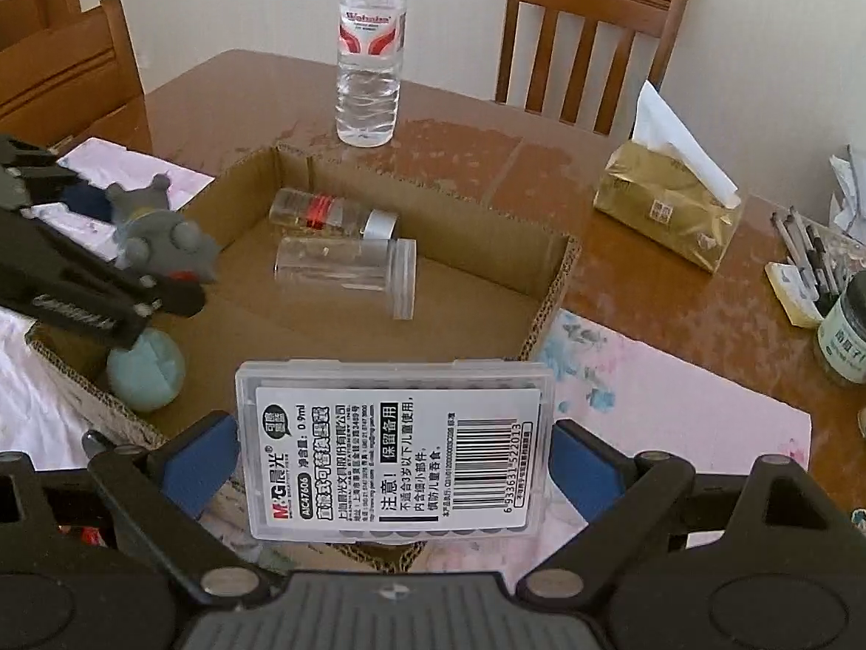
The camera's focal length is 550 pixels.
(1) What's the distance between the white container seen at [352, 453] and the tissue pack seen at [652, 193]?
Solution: 16.0 in
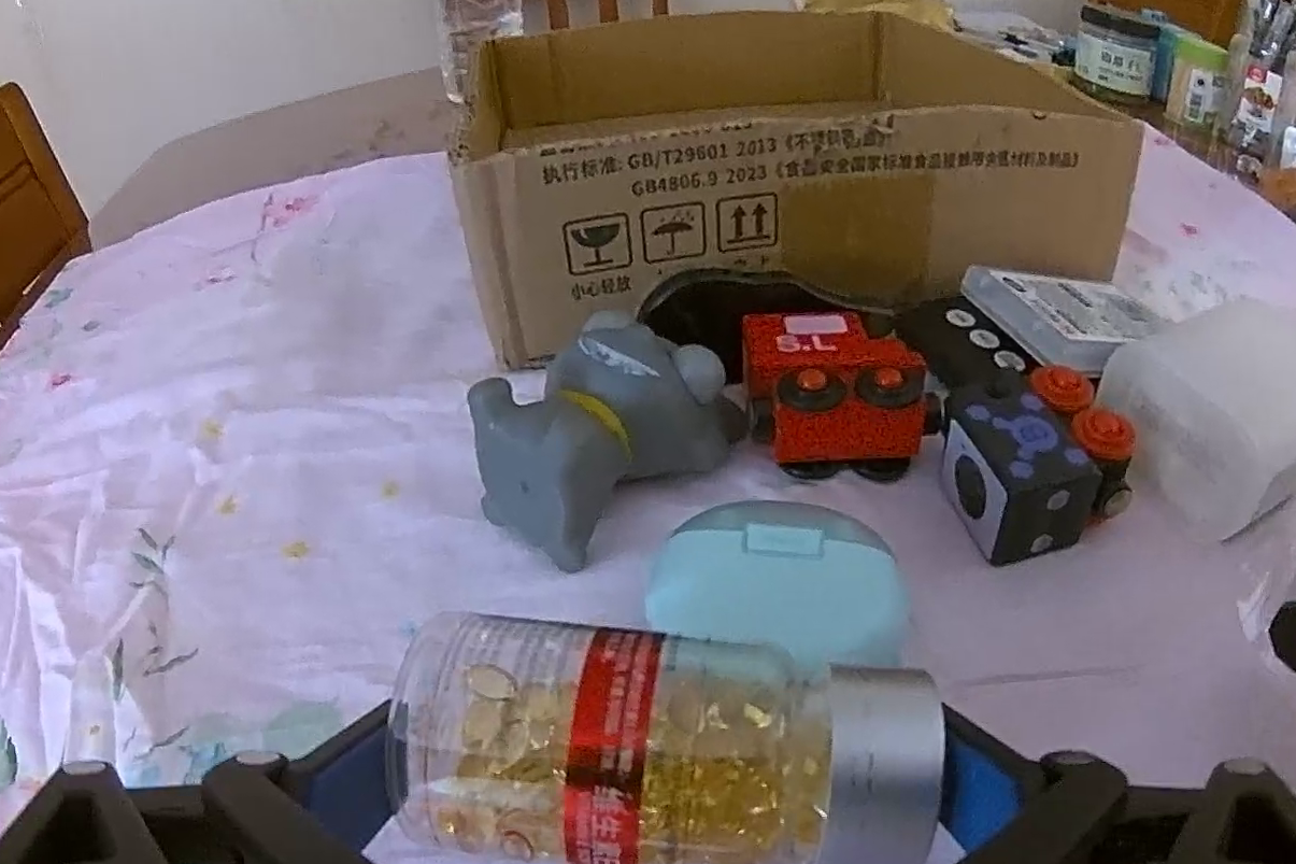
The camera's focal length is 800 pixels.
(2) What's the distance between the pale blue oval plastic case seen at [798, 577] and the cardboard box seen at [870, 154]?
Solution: 5.8 in
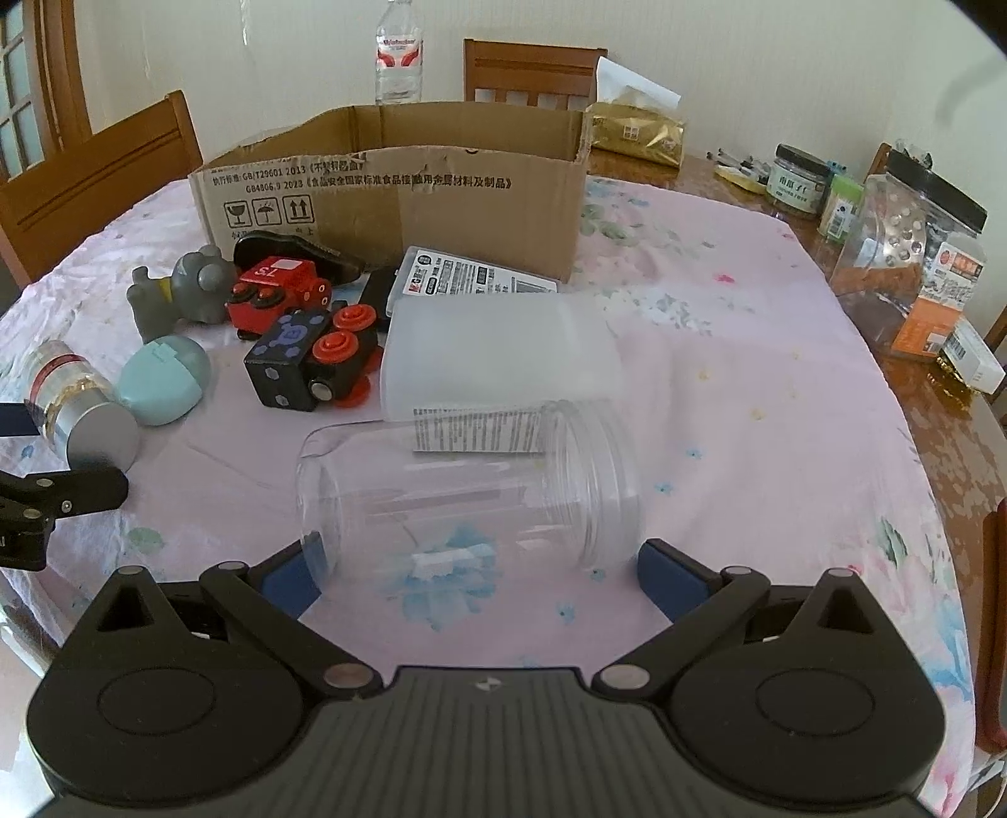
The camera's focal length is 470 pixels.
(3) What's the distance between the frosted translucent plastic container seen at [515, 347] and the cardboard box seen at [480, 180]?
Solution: 4.5 in
